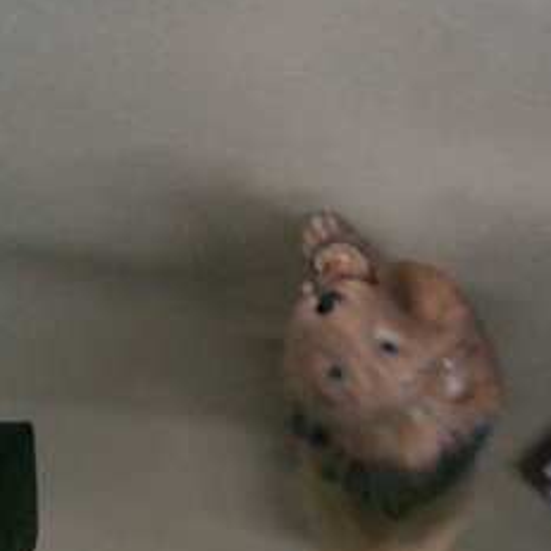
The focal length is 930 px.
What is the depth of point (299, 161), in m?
0.186
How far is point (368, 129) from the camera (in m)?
0.184
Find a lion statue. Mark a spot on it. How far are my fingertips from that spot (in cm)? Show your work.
Where the fingertips would meet: pixel (309, 488), depth ≈ 16.4 cm
Lion statue: pixel (385, 444), depth ≈ 15.5 cm
Forward = object depth - fingertip depth = 15.5 - 16.4 = -0.9 cm
Right of the fingertips ≈ 1.3 cm
Down from the fingertips ≈ -1.1 cm
Straight-line distance = √(forward² + right² + down²) = √((-0.9)² + 1.3² + (-1.1)²) = 1.9 cm
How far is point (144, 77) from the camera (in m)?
0.181
